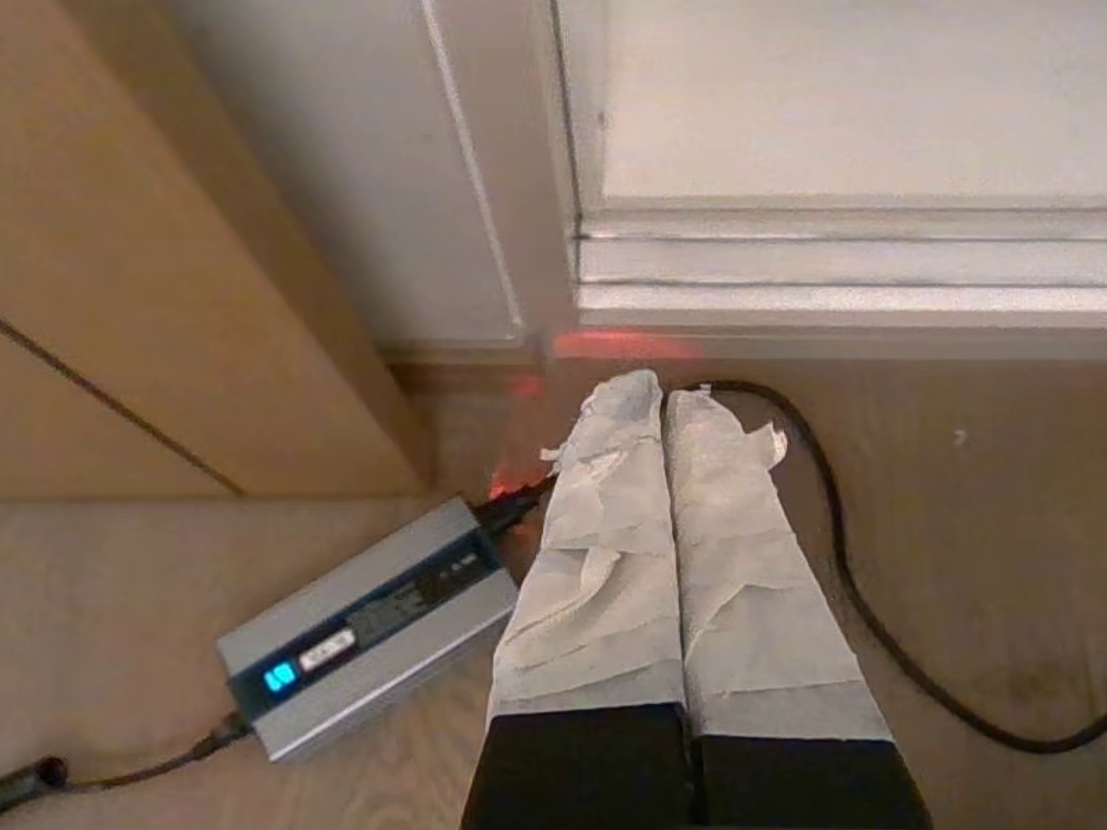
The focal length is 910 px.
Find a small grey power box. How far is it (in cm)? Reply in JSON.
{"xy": [352, 639], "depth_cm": 67.1}
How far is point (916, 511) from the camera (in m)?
0.73
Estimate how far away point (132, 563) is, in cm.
76.5
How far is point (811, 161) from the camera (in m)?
0.76
